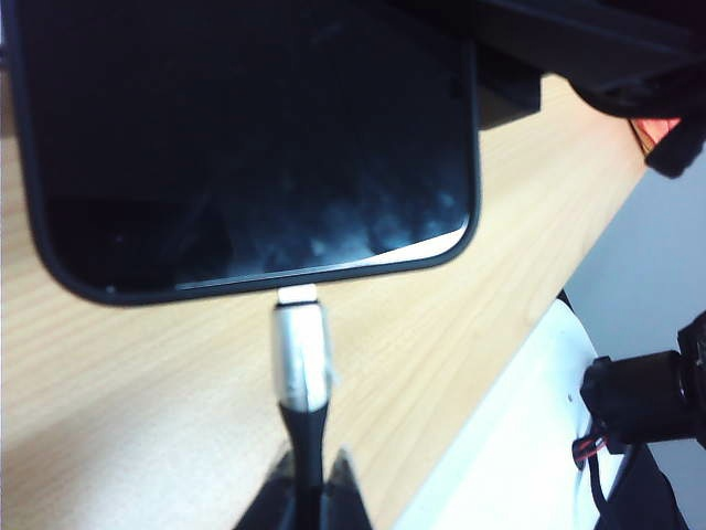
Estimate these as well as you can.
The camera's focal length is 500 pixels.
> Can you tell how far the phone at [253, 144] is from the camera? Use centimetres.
8.0 cm
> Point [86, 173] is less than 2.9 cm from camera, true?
no
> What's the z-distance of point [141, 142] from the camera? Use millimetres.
74 mm
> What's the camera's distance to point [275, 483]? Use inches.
3.3 in
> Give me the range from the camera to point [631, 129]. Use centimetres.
75.1 cm
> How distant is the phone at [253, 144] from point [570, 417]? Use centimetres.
33.1 cm
